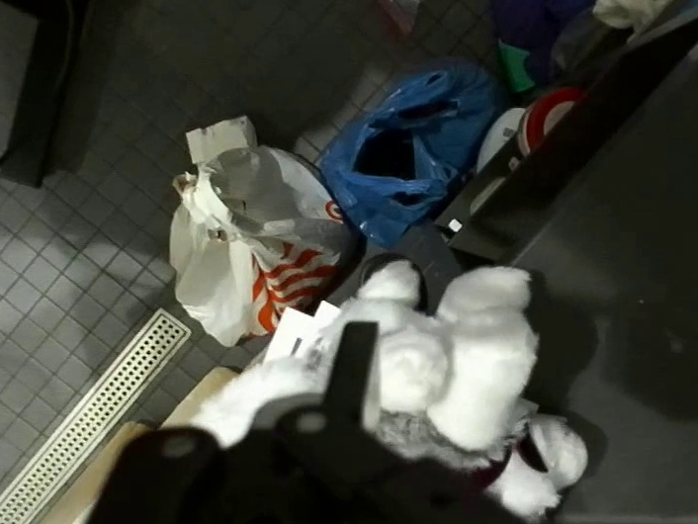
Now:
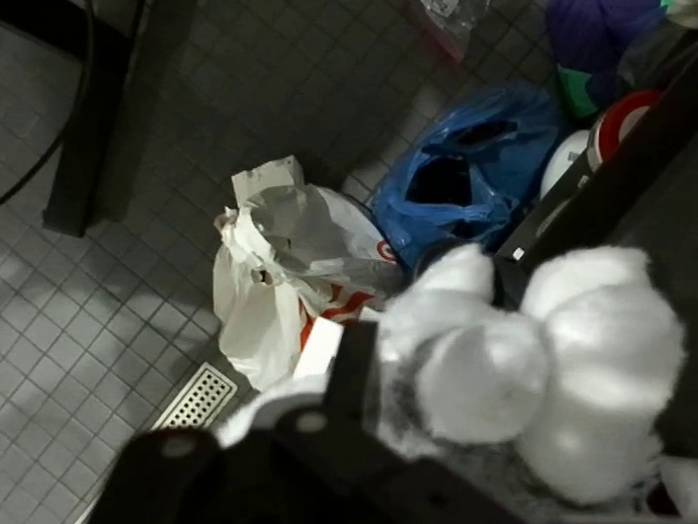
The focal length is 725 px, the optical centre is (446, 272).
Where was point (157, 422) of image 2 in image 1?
[113, 364]
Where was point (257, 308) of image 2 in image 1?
[212, 261]
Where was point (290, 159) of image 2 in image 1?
[243, 119]
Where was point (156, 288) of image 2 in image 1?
[112, 237]
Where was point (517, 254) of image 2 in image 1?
[453, 226]
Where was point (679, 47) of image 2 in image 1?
[601, 47]
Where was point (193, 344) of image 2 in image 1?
[148, 291]
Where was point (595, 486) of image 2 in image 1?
[478, 438]
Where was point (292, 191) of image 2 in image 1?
[246, 153]
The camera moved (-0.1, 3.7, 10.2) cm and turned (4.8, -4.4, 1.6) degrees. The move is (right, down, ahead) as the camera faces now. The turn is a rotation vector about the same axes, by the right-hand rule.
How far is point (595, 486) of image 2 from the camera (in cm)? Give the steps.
Match in image 1: (478, 438)
Lens distortion: small
Corrected for the turn = (478, 438) rotated by (-4.8, 4.4, -1.6) degrees = (541, 503)
Shift in x = 541 - 595 = -54 px
Pixels from centre = 541 - 446 = 95 px
Depth = (focal length * move right - pixels from centre * move ahead) / shift = (725 * (-0.1) - 95 * 10.2) / (-54) = (-72.5 - 969) / (-54) = -1041.5 / (-54) = 19.3 cm
